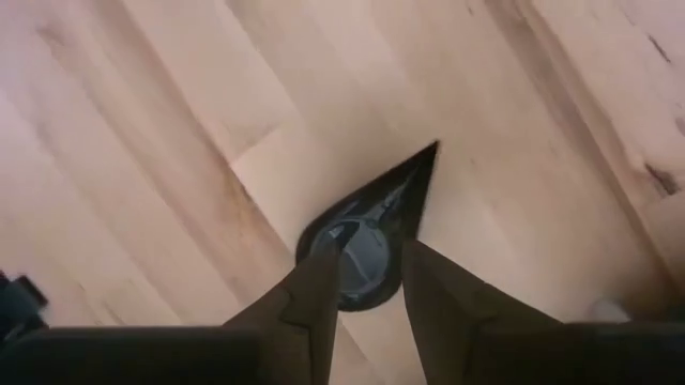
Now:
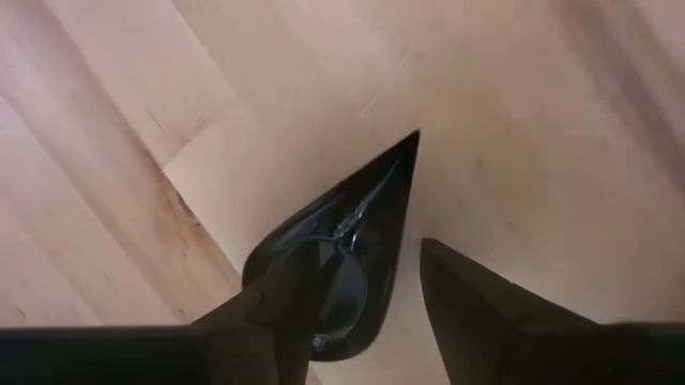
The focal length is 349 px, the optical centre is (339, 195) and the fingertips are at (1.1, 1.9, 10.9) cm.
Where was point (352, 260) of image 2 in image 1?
[382, 235]
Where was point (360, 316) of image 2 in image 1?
[383, 273]
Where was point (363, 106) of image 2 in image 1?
[391, 119]
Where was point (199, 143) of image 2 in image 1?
[264, 146]
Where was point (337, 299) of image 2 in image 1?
[373, 260]
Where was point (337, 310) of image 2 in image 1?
[372, 268]
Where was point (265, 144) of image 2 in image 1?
[318, 147]
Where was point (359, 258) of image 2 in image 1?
[387, 234]
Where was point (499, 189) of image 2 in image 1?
[486, 180]
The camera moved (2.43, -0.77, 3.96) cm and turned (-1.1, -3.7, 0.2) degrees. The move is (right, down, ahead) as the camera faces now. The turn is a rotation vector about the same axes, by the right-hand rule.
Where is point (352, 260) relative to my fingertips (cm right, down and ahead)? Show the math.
In image 1: (382, 235)
Lens distortion: small
Corrected for the turn = (382, 235) rotated by (1.1, 3.7, -0.2) degrees = (405, 228)
Parallax in x = 405 - 352 = 53 px
Pixels from centre = 405 - 339 = 66 px
Depth = (focal length · move right - pixels from centre · move ahead) / parallax = (349 · 2.43 - 66 · 3.96) / 53 = (848.07 - 261.36) / 53 = 586.71 / 53 = 11.1 cm
Right of the camera = (x - centre x) · depth / focal length = (352 - 339) · 11.1 / 349 = 0.4 cm
Down from the camera = (y - centre y) · depth / focal length = (260 - 195) · 11.1 / 349 = 2.1 cm
From the fingertips = (right, down, depth) - fingertips = (0.4, 2.1, 11.1) - (1.1, 1.9, 10.9) = (-0.7, 0.2, 0.2) cm
If I closed now, would that point be between the fingertips? yes
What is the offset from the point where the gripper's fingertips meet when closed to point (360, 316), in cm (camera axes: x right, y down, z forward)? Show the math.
In image 1: (383, 273)
Lens distortion: small
Corrected for the turn = (383, 273) rotated by (1.1, 3.7, -0.2) degrees = (406, 267)
Parallax in y = 267 - 316 = -49 px
Pixels from centre = 267 - 195 = 72 px
Depth = (focal length · move down - pixels from centre · move ahead) / parallax = (349 · (-0.77) - 72 · 3.96) / (-49) = (-268.73 - 285.12) / (-49) = -553.85 / (-49) = 11.3 cm
Right of the camera = (x - centre x) · depth / focal length = (360 - 339) · 11.3 / 349 = 0.7 cm
Down from the camera = (y - centre y) · depth / focal length = (316 - 195) · 11.3 / 349 = 3.9 cm
From the fingertips = (right, down, depth) - fingertips = (0.7, 3.9, 11.3) - (1.1, 1.9, 10.9) = (-0.4, 2.0, 0.4) cm
If I closed now, would that point be between the fingertips? no
